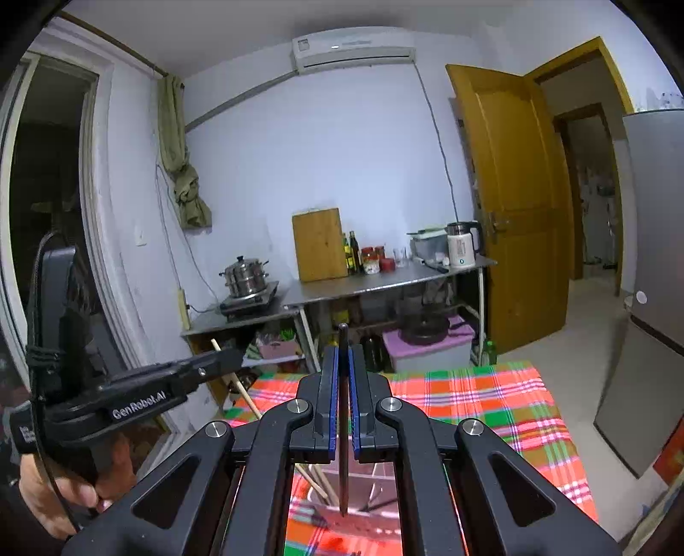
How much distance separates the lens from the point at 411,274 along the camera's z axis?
1429mm

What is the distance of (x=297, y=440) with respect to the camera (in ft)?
0.215

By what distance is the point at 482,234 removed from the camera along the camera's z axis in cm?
128.2

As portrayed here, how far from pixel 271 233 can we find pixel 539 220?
5.986ft

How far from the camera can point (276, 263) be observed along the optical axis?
1.763 metres

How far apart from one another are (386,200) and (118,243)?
1.602 meters

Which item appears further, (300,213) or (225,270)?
(300,213)

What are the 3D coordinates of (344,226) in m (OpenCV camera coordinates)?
(0.031, -0.394, 1.698)

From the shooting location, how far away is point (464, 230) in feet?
4.187

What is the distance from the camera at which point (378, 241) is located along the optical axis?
1.716 meters

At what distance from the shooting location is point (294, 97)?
1.453 meters

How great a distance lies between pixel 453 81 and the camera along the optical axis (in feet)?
3.643

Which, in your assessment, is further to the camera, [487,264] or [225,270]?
[225,270]

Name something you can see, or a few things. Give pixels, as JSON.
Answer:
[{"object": "black chopstick", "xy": [343, 427]}]

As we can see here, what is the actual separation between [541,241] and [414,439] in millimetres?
1901

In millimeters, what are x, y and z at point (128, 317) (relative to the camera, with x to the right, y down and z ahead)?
(-1054, 151, 990)

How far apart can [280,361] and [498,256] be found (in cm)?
142.8

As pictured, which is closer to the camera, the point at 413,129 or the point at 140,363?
the point at 140,363
